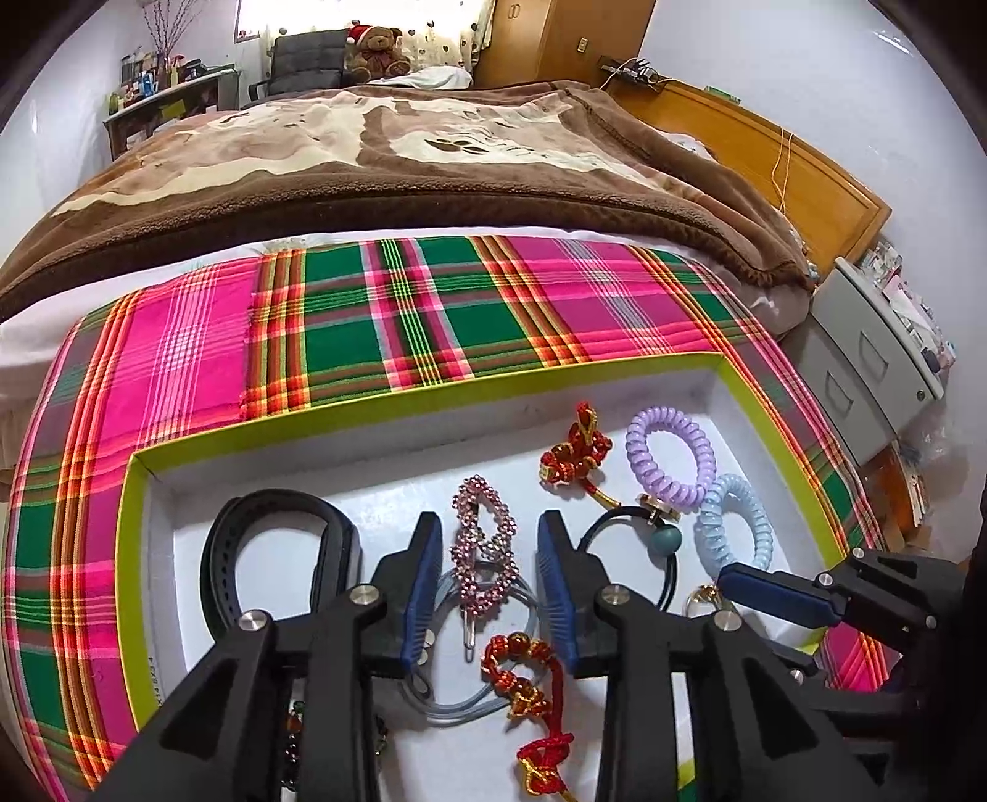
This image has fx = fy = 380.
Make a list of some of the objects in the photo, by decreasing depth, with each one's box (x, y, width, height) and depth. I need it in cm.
- brown blanket: [0, 82, 807, 239], 73.3 cm
- purple spiral hair tie: [626, 407, 91, 104], 15.1 cm
- red beaded bracelet: [539, 402, 80, 106], 14.9 cm
- white green shallow box: [116, 353, 724, 449], 14.0 cm
- light blue spiral hair tie: [698, 474, 76, 100], 13.5 cm
- black hair tie: [577, 506, 105, 105], 13.3 cm
- black fitness band: [577, 506, 100, 105], 12.9 cm
- pink rhinestone hair clip: [451, 476, 67, 185], 12.2 cm
- black fitness band: [200, 489, 160, 152], 10.0 cm

